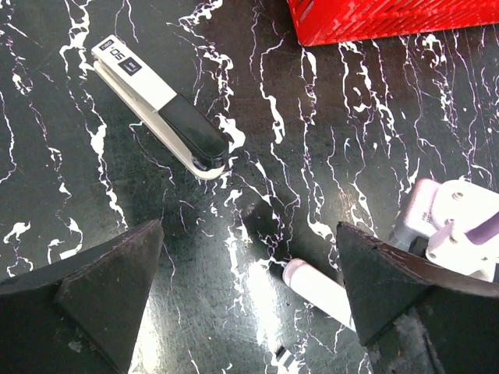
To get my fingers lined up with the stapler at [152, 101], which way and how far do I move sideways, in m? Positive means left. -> 0.079
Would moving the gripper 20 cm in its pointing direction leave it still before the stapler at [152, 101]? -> no
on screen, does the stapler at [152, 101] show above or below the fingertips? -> above
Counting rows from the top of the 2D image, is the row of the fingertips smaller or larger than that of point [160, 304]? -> smaller
